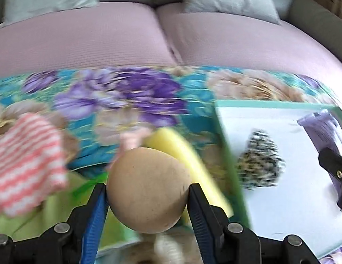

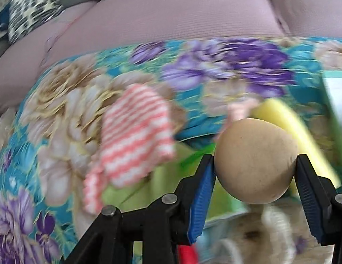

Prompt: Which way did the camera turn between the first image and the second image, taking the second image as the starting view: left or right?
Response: Right

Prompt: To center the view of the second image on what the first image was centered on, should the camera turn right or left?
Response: Right

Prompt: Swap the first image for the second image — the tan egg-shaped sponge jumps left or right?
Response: Right

